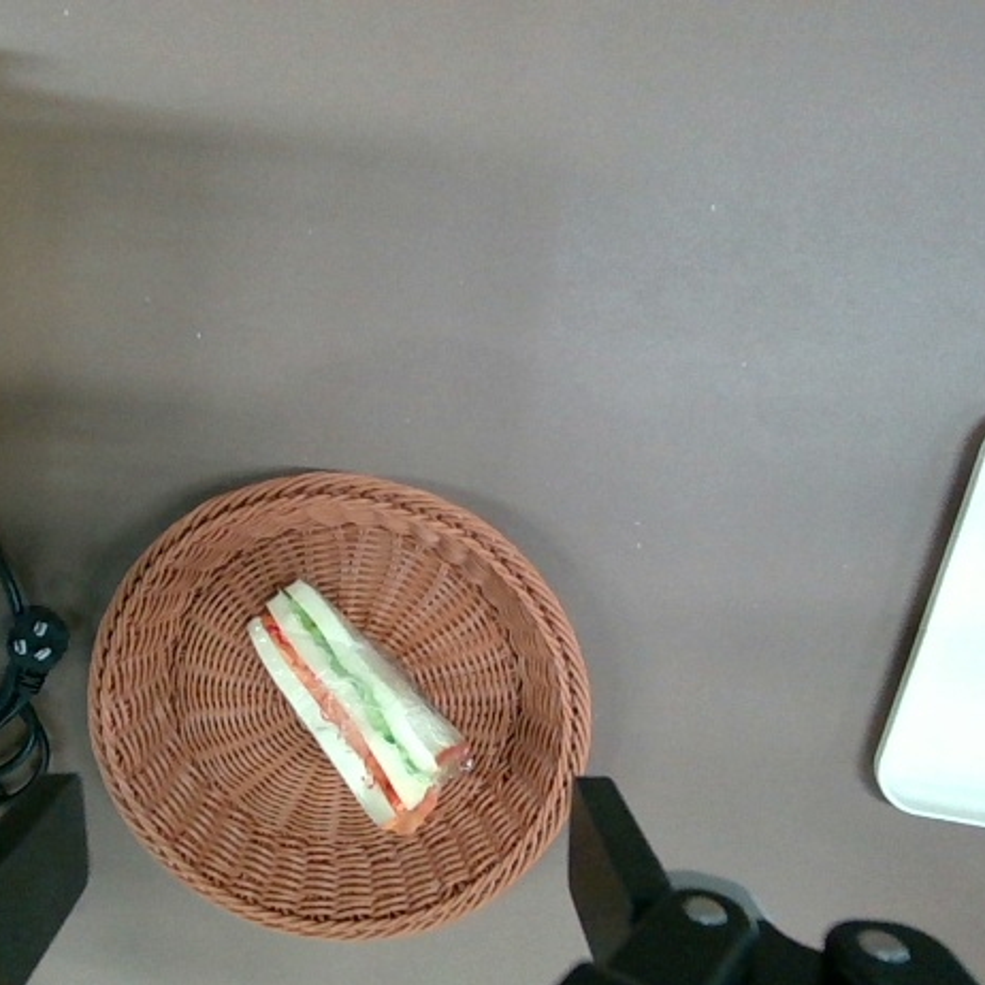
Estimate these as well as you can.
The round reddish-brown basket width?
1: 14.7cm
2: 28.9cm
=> 2: 28.9cm
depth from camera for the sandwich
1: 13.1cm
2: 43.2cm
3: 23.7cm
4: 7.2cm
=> 2: 43.2cm
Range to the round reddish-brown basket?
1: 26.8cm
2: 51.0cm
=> 2: 51.0cm
